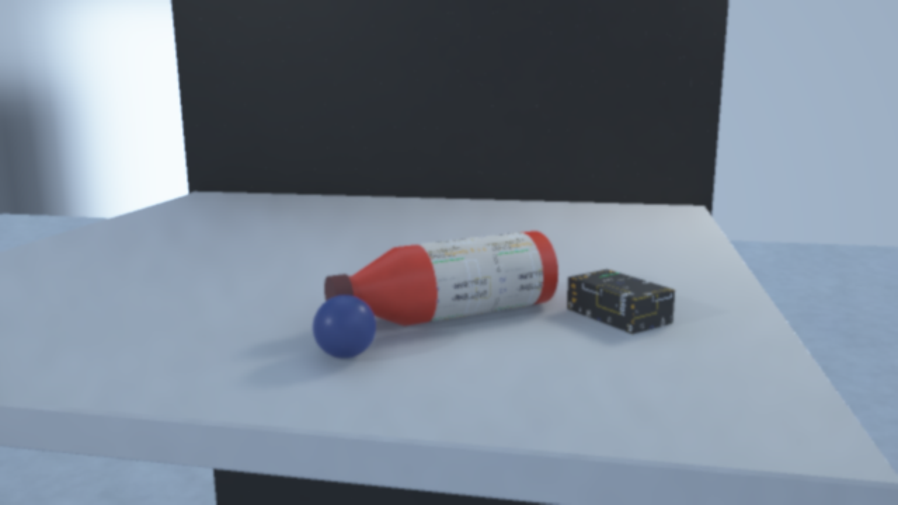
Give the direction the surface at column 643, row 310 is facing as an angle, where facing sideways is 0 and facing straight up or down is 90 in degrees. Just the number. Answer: 0
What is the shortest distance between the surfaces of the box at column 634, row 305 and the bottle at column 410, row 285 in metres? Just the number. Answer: 0.010
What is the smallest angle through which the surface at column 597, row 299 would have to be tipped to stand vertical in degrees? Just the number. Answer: 0
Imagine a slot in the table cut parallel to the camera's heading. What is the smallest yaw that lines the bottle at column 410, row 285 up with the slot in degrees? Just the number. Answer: 64
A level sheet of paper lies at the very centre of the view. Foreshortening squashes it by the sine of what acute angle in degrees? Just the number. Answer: 14
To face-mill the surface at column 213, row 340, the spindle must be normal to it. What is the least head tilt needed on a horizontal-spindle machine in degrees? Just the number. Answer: 90
